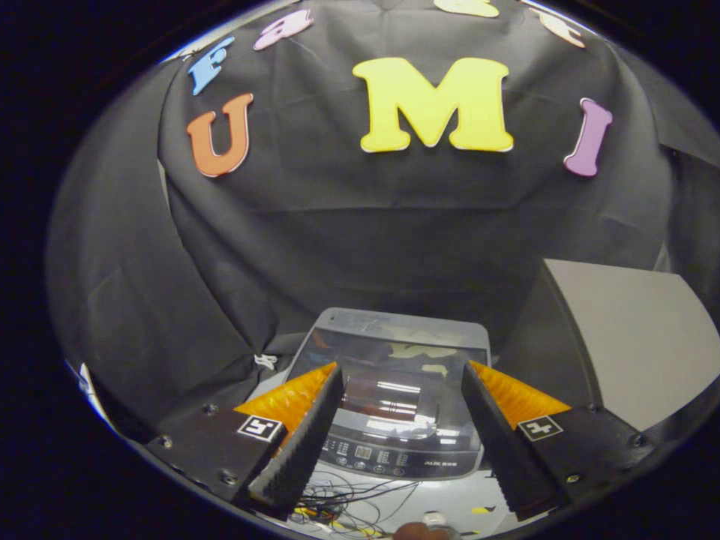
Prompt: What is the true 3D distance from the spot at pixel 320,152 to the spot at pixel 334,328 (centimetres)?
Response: 46.6 cm

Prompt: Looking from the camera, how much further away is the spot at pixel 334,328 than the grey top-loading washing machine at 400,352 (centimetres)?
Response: 6.7 cm

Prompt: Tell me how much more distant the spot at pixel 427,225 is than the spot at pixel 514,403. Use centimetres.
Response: 51.0 cm

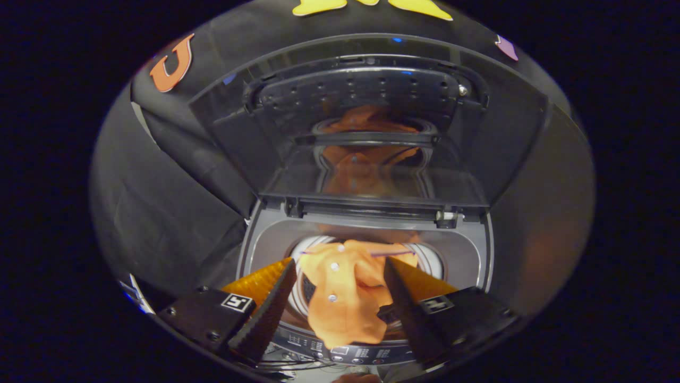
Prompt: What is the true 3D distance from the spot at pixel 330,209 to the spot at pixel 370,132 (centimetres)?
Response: 15.4 cm

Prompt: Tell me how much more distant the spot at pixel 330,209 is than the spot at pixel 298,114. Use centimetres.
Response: 13.3 cm

